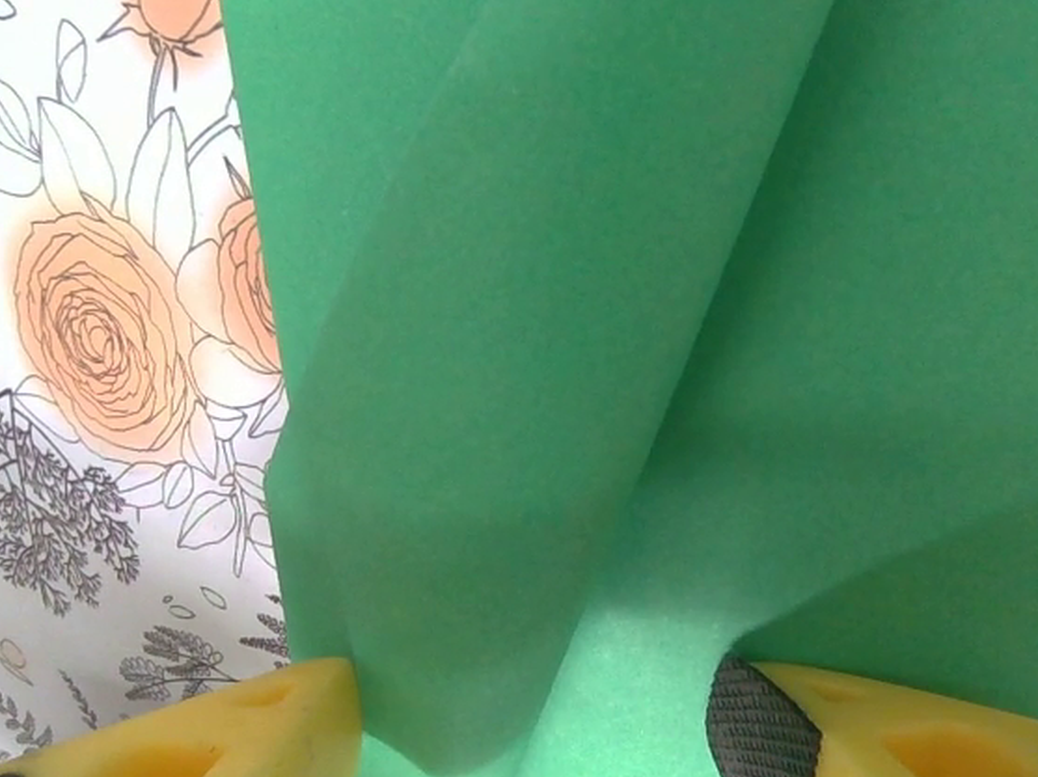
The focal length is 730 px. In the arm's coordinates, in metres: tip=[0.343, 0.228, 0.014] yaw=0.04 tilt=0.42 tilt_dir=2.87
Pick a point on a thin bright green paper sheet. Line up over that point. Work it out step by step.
Thin bright green paper sheet: at (699, 317)
Spot straight below the gripper: (555, 686)
Error right in the image ≈ 0.016 m
Error up in the image ≈ 0.049 m
Image right, in the arm's axes = (cos(yaw), sin(yaw)) = (cos(0.04), sin(0.04)) = (0.999, 0.040)
Image up, in the arm's axes = (-sin(yaw), cos(yaw)) = (-0.040, 0.999)
Move = error right * image right + error up * image up = 0.016 * (0.999, 0.040) + 0.049 * (-0.040, 0.999) = (0.014, 0.050) m
New position = tip + move = (0.343, 0.228) + (0.014, 0.050) = (0.357, 0.278) m
Length of the move = sqrt(0.014^2 + 0.050^2) = 0.052 m
Lined up to begin with (within 0.02 m)? 0.052 >= 0.02, so no
